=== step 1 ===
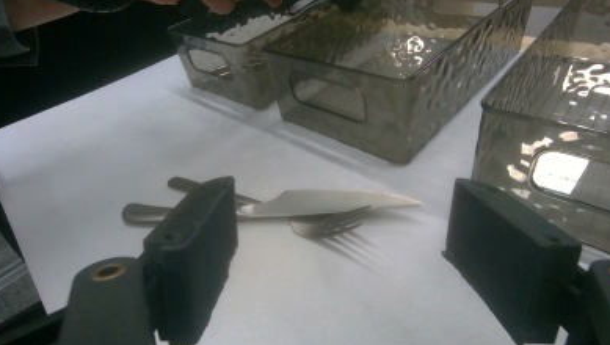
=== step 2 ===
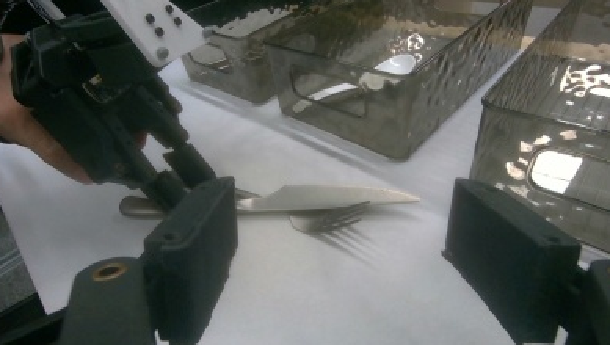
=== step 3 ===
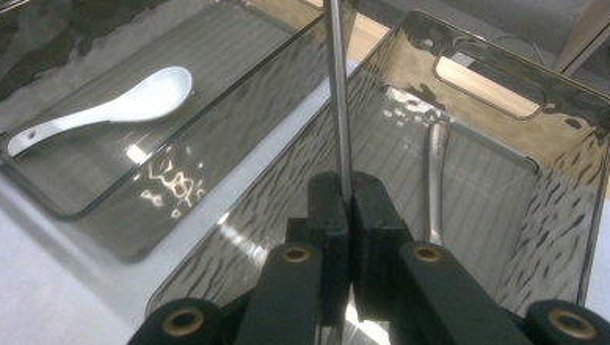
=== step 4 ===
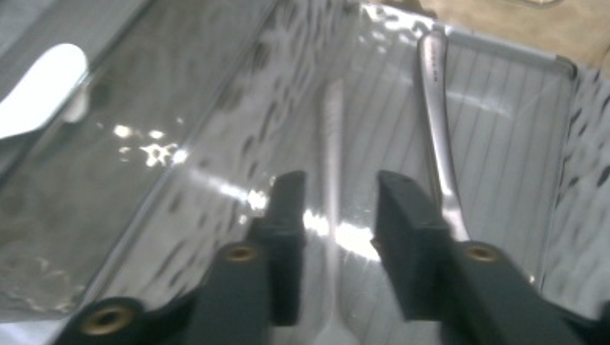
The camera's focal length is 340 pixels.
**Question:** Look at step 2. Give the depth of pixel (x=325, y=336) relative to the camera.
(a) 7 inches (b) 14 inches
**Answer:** a

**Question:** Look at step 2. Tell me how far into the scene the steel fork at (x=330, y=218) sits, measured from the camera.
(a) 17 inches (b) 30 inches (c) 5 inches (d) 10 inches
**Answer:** d

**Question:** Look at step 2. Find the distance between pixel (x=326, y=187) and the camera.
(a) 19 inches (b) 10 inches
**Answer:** b

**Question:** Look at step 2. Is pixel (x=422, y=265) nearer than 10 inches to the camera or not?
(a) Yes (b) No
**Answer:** a

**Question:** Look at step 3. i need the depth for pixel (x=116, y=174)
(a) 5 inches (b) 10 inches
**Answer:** b

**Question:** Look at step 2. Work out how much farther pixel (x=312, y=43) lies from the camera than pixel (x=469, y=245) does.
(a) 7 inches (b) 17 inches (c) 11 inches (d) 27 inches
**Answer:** c

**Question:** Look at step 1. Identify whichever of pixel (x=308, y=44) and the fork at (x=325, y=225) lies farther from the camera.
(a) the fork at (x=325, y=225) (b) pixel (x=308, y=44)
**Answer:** b

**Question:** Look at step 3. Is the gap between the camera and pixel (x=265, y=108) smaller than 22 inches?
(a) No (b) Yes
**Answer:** b

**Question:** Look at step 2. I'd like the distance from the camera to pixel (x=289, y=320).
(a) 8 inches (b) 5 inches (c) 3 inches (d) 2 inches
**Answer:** a

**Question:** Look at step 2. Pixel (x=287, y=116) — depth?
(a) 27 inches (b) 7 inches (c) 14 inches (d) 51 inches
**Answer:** c

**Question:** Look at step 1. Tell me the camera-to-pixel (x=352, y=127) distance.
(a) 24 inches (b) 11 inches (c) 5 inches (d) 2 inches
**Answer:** b

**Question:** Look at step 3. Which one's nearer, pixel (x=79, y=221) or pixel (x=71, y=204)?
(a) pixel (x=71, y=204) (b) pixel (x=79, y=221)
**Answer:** b

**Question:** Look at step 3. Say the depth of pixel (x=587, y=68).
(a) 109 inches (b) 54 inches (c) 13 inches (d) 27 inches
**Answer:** b

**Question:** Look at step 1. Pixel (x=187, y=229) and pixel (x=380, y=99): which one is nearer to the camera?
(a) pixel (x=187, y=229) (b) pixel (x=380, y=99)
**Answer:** a

